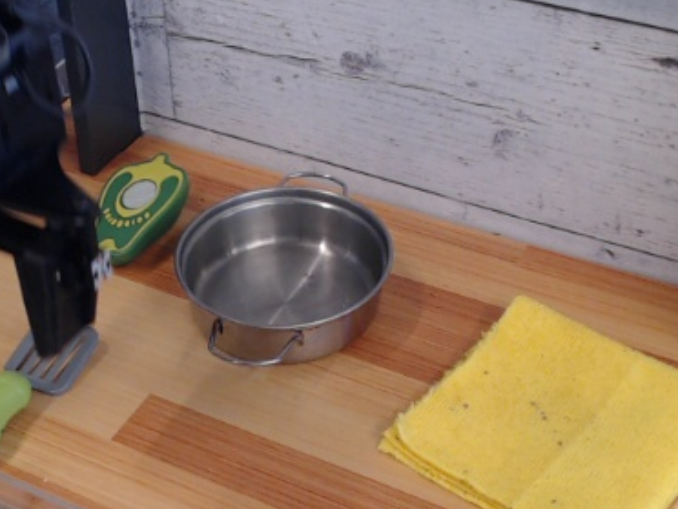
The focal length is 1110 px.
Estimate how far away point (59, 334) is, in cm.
39.3
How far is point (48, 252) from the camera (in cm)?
36.9
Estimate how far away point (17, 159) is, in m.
0.377
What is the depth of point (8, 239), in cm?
38.6
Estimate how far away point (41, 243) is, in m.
0.373
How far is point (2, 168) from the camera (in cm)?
37.2
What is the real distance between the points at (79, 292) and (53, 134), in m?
0.057
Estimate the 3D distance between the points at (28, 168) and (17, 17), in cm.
5.0
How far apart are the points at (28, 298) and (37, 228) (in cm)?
2.5
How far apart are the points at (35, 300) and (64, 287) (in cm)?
1.1
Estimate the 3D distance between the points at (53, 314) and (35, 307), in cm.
0.7
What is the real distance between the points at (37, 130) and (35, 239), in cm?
3.9
